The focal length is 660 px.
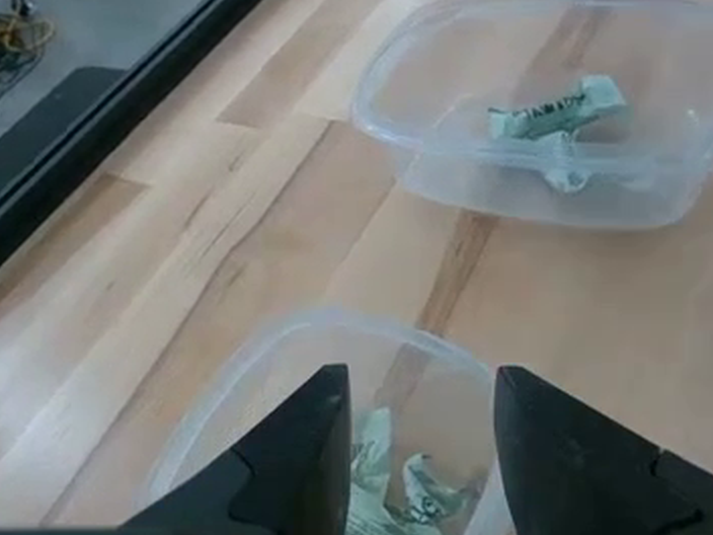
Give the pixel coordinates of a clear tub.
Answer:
(217, 424)

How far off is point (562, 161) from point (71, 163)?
27.1 cm

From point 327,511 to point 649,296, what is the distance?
0.596ft

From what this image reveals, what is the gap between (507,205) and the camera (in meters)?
0.268

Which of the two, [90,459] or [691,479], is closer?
[691,479]

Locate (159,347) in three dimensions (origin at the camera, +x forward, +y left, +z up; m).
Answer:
(0.277, 0.083, -0.034)

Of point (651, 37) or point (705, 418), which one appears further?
point (651, 37)

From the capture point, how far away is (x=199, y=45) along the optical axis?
16.67 inches

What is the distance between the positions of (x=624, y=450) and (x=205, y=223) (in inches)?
10.63

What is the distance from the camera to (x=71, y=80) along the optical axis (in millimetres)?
2373

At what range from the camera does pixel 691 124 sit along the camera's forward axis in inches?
10.70

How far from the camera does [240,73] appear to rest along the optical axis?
40.2cm

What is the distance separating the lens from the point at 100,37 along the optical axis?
2532mm

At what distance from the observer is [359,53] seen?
0.380m

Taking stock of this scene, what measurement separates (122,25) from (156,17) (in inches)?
6.12

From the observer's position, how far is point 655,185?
0.251 metres

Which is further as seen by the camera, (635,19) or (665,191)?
(635,19)

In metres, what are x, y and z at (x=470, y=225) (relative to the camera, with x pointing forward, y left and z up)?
(0.270, -0.047, 0.017)
